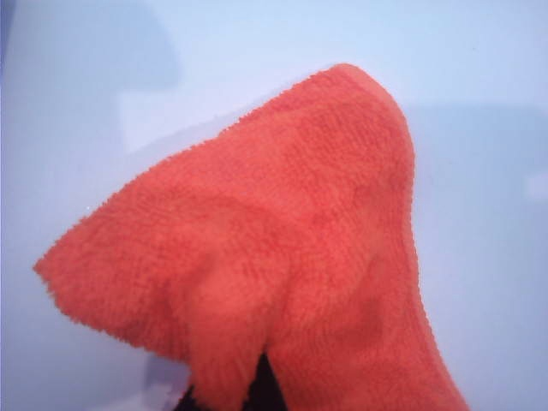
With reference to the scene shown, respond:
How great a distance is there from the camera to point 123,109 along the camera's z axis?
0.144 metres

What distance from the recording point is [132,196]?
0.121 m

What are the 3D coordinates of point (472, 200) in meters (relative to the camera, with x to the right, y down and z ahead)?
(0.073, -0.001, 0.149)

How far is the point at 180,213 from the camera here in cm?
11.5

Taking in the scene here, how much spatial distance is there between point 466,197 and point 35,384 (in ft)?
0.589

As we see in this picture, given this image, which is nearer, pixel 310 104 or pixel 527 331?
pixel 310 104

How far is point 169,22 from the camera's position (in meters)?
0.142

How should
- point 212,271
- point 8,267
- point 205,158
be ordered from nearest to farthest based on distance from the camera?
point 212,271
point 205,158
point 8,267

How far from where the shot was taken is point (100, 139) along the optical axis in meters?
0.144

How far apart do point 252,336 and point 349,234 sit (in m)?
0.049

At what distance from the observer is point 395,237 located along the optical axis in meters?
0.138

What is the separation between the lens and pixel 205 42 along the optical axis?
5.63 inches

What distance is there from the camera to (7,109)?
14.3 centimetres

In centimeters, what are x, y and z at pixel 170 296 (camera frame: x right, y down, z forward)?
(-2.9, 2.5, 10.5)

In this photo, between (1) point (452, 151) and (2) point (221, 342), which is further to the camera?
(1) point (452, 151)

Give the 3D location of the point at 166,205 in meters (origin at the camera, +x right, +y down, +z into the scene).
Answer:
(-0.034, 0.000, 0.117)

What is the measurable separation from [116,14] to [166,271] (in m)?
0.098

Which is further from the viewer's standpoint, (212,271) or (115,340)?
(115,340)

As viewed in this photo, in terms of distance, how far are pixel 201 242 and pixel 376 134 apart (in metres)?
0.065

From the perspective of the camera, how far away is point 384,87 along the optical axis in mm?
144

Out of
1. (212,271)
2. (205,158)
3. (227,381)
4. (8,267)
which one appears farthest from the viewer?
(8,267)

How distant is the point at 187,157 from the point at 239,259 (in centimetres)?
4.3

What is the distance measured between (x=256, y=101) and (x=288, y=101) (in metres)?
0.015
